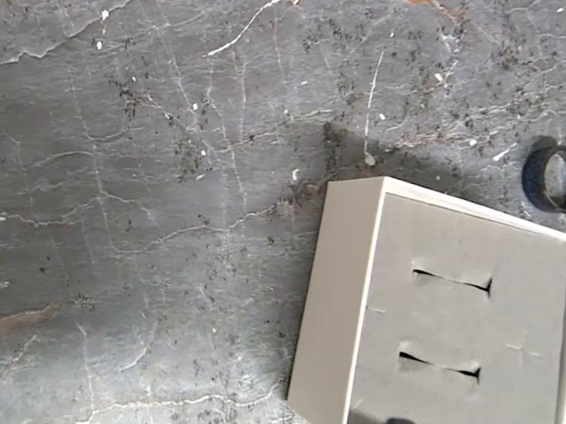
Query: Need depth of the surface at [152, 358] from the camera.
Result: about 16.9 centimetres
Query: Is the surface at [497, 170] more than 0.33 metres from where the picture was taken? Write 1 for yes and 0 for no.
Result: 0
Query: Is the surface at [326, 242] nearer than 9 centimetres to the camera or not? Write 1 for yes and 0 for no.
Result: 0
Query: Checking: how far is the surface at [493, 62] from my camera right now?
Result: about 22.8 centimetres
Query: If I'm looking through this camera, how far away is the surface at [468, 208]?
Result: about 18.4 centimetres
